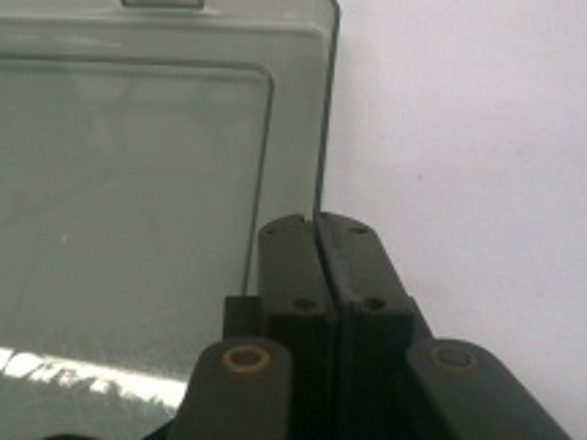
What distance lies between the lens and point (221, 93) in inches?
5.04

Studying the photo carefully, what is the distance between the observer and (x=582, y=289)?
12.7 cm

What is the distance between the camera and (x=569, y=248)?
0.422 feet

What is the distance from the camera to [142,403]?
104 millimetres

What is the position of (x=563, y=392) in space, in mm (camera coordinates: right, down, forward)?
(55, 35, 122)

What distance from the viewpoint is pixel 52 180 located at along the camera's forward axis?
126mm

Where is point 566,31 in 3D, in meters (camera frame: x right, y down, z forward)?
(0.062, -0.043, 0.140)

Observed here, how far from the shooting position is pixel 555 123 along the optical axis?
0.135m

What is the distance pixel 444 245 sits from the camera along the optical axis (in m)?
0.130

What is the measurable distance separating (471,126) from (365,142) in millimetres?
24

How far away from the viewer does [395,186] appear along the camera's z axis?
13.4 cm

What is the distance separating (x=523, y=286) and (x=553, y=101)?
0.140 feet

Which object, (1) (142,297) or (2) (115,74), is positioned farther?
(2) (115,74)

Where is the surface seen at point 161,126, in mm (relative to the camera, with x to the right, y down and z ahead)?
(-29, -20, 127)

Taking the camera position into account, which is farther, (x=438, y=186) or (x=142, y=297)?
(x=438, y=186)

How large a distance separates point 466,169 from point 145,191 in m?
0.070

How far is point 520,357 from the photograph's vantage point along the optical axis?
124 millimetres

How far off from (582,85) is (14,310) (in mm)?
132

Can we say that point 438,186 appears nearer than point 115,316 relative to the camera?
No

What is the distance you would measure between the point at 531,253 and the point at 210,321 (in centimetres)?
7.0

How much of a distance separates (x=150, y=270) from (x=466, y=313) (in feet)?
0.217
